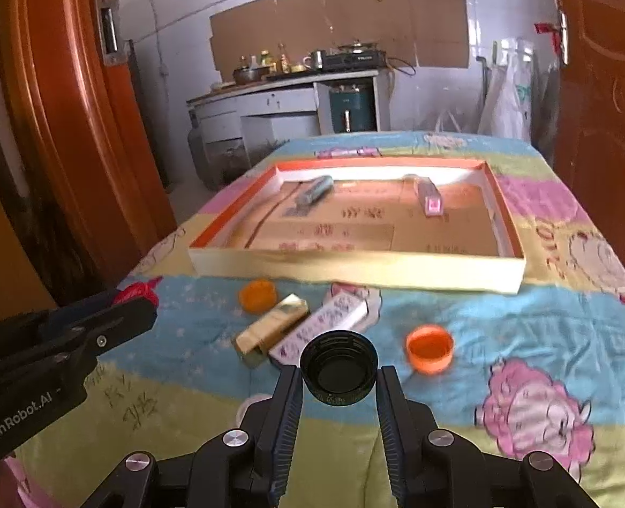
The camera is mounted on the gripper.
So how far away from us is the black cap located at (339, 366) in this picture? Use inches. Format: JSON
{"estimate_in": 4.9}
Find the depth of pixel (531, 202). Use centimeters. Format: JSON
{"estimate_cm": 34.4}
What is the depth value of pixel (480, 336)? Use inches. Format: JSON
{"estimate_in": 7.8}
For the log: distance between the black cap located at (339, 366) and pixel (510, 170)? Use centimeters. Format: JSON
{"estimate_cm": 46.3}
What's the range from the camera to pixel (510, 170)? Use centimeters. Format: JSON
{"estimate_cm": 43.6}
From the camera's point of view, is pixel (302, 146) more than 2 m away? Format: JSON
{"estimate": false}
